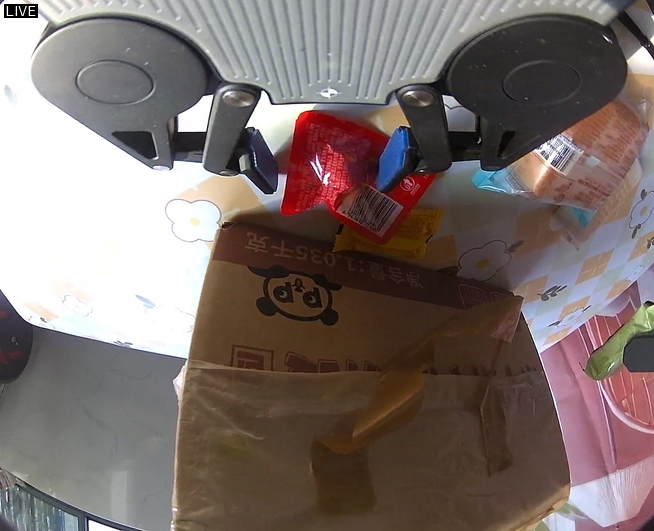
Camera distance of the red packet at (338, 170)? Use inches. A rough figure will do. 5
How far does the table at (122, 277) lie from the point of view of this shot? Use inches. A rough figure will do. 9
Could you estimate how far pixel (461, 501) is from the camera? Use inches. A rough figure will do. 5
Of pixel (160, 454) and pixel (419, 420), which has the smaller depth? pixel (419, 420)
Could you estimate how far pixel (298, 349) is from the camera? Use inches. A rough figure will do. 6
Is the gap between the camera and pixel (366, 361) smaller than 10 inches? yep
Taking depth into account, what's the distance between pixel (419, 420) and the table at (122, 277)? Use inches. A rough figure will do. 10
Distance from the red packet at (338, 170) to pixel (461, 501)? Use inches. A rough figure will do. 7
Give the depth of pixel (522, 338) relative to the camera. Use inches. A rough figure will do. 9
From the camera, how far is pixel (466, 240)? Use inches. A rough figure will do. 9
